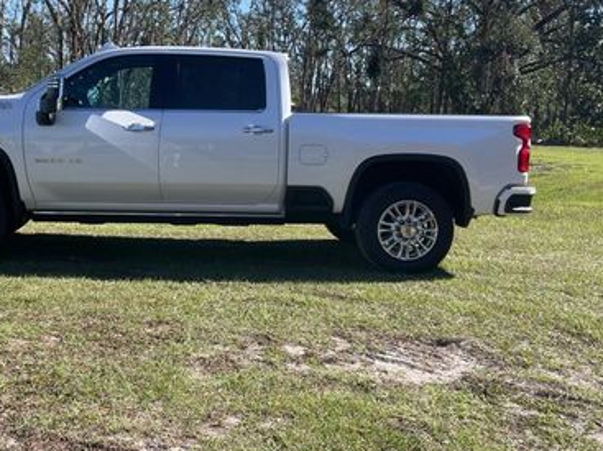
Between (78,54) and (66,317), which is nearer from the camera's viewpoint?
(66,317)

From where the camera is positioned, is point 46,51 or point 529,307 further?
point 46,51

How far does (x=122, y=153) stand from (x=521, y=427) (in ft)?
14.1

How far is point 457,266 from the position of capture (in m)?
8.35

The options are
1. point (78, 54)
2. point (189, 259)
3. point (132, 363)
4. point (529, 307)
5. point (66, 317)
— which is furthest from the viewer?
point (78, 54)

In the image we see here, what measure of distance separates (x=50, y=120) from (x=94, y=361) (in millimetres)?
3136

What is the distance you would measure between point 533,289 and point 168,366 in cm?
384

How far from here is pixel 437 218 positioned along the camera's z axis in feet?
25.4

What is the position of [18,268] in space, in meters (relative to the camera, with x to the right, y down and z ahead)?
(-2.46, 0.38, 7.12)

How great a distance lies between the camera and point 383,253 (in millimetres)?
7731

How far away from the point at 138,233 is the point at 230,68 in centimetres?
291

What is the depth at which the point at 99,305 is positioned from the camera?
5.89 metres

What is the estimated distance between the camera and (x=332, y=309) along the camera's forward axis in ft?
20.5

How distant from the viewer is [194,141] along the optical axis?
731cm

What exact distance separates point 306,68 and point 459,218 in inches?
2059

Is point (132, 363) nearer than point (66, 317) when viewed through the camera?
Yes

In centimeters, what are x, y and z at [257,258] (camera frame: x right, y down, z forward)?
(-45, 33, 835)

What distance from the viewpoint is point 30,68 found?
34.8m

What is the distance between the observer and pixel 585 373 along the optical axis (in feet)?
17.0

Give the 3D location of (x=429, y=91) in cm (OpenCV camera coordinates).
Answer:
(785, -832, 5209)

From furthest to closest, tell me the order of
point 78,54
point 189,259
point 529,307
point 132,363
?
point 78,54
point 189,259
point 529,307
point 132,363

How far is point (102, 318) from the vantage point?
18.3ft

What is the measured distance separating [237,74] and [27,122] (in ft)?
6.33
